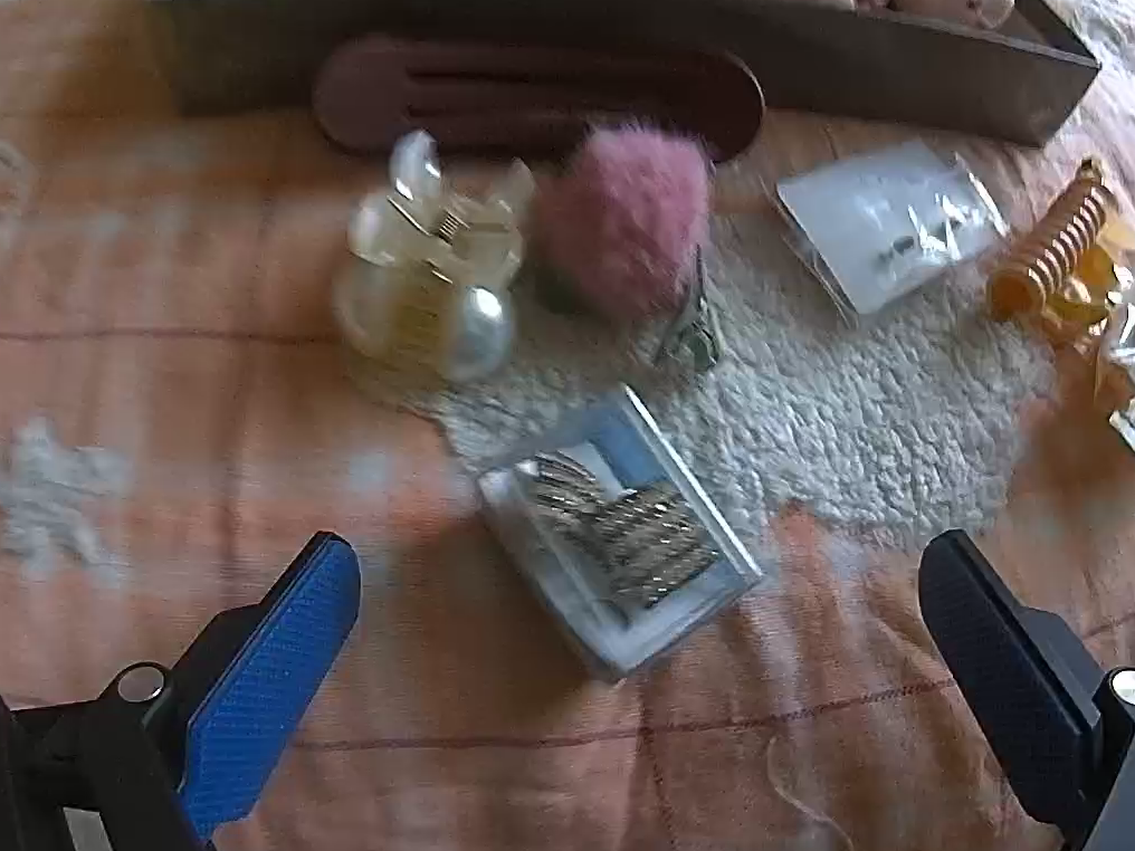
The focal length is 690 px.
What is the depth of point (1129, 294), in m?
0.157
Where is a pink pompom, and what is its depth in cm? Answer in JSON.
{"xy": [626, 218], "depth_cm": 13.4}
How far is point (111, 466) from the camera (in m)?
0.110
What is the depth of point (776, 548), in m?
0.133
